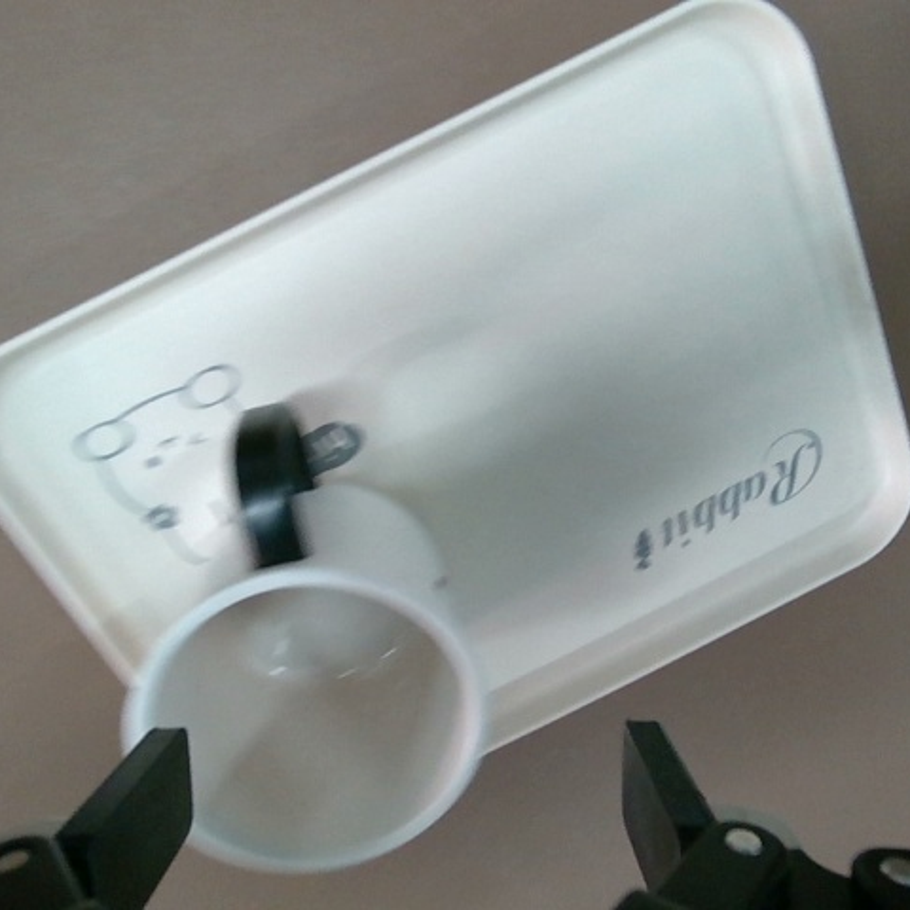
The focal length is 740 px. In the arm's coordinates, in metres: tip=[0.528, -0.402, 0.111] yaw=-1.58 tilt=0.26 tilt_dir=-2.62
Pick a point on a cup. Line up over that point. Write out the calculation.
Cup: at (308, 730)
Where the gripper would land: (386, 530)
Error right in the image ≈ -0.032 m
Error up in the image ≈ -0.062 m
Image right, in the arm's axes = (cos(yaw), sin(yaw)) = (cos(-1.58), sin(-1.58)) = (-0.009, -1.000)
Image up, in the arm's axes = (-sin(yaw), cos(yaw)) = (1.000, -0.009)
Move = error right × image right + error up × image up = -0.032 × (-0.009, -1.000) + (-0.062) × (1.000, -0.009) = (-0.062, 0.033) m
Goal = tip + move = (0.528, -0.402) + (-0.062, 0.033) = (0.466, -0.369) m
Length of the move = √((-0.062)² + 0.033²) = 0.070 m
Lined up before moving (within 0.02 m)? 0.070 ≥ 0.02, so no
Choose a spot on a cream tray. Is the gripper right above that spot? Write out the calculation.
Cream tray: at (641, 323)
Where the gripper would land: (386, 530)
Error right in the image ≈ 0.096 m
Error up in the image ≈ 0.074 m
Image right, in the arm's axes = (cos(yaw), sin(yaw)) = (cos(-1.58), sin(-1.58)) = (-0.009, -1.000)
Image up, in the arm's axes = (-sin(yaw), cos(yaw)) = (1.000, -0.009)
Move = error right × image right + error up × image up = 0.096 × (-0.009, -1.000) + 0.074 × (1.000, -0.009) = (0.073, -0.097) m
Goal = tip + move = (0.528, -0.402) + (0.073, -0.097) = (0.601, -0.499) m
Length of the move = √(0.073² + (-0.097)²) = 0.121 m
Lined up (within 0.02 m)? 0.121 ≥ 0.02, so no
